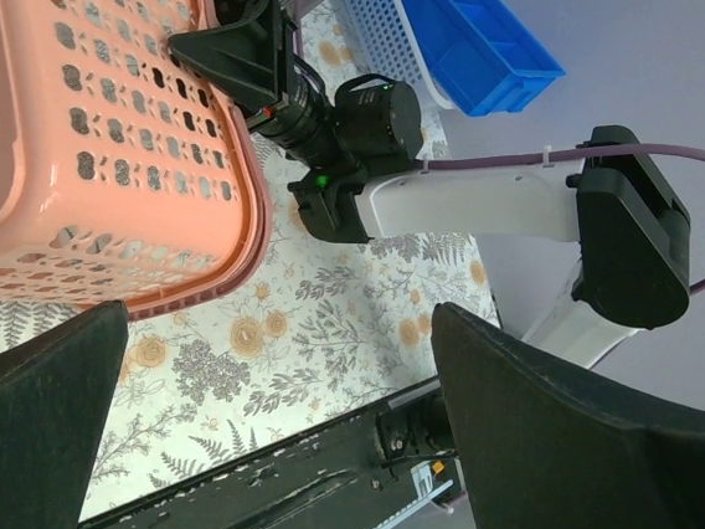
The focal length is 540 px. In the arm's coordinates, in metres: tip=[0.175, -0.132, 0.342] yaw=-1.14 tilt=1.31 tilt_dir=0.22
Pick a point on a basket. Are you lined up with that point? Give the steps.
Basket: at (53, 179)
Where the gripper would land if it went straight down: (12, 394)
Error right in the image ≈ -0.041 m (as if seen from straight overhead; perspective puts the point's pixel right of the landing spot)
Error up in the image ≈ 0.075 m
Image right, in the arm's axes = (cos(yaw), sin(yaw)) = (cos(-1.14), sin(-1.14)) = (0.418, -0.909)
Image up, in the arm's axes = (-sin(yaw), cos(yaw)) = (0.909, 0.418)
Move = error right × image right + error up × image up = -0.041 × (0.418, -0.909) + 0.075 × (0.909, 0.418) = (0.051, 0.069) m
Target = tip + move = (0.175, -0.132) + (0.051, 0.069) = (0.226, -0.063) m
Distance to move = √(0.051² + 0.069²) = 0.086 m
Lined up (within 0.02 m)? 0.086 ≥ 0.02, so no
